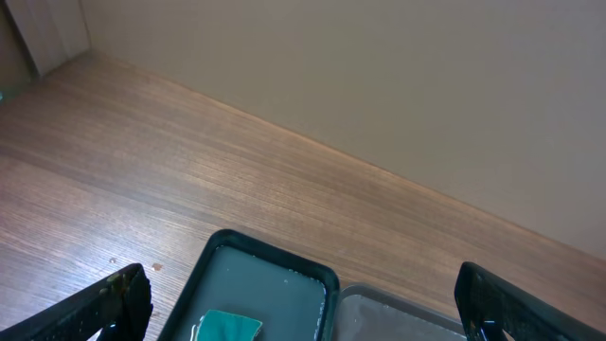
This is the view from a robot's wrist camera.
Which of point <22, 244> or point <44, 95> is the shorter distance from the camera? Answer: Point <22, 244>
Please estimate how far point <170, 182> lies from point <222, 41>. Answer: 25.9 centimetres
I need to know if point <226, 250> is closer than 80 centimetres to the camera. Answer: Yes
